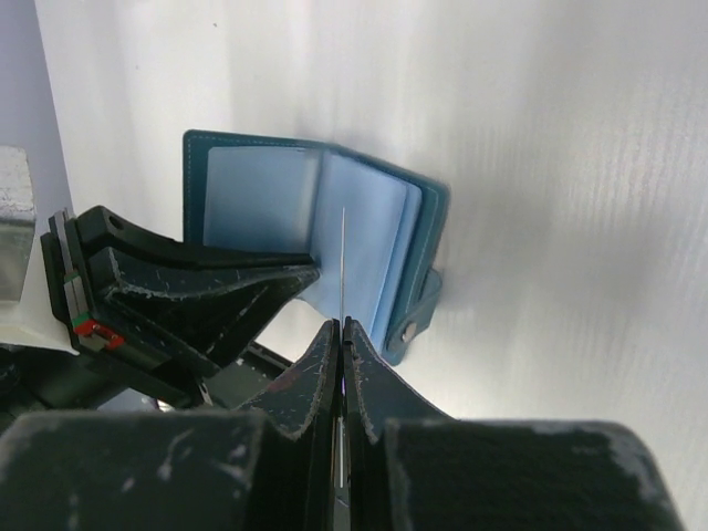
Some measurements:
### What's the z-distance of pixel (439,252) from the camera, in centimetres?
21.0 cm or so.

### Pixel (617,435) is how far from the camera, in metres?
Maybe 0.033 m.

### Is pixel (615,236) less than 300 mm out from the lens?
yes

